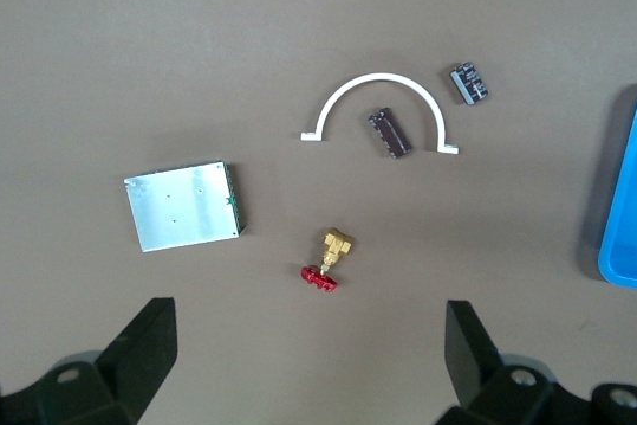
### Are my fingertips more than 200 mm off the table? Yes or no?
yes

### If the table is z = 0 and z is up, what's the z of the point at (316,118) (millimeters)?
0

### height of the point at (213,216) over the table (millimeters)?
38

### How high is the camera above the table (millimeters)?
595

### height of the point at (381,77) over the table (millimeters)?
22

